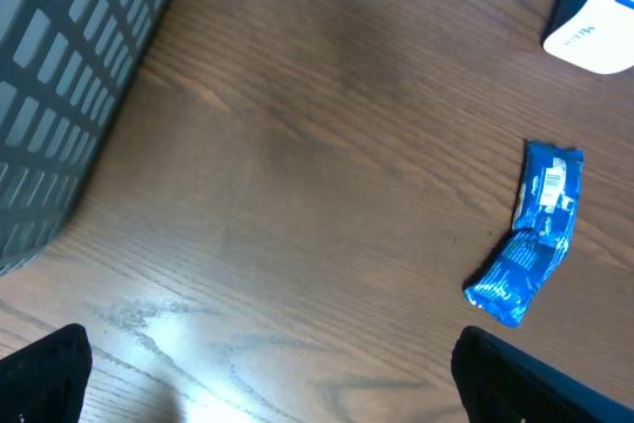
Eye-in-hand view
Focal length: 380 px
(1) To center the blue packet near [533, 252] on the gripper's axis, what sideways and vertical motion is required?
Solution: 0.257 metres to the right; 0.124 metres down
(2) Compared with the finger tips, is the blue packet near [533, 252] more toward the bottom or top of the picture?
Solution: top
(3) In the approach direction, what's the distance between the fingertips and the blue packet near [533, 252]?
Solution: approx. 0.242 metres
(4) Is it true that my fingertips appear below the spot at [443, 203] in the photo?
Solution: yes
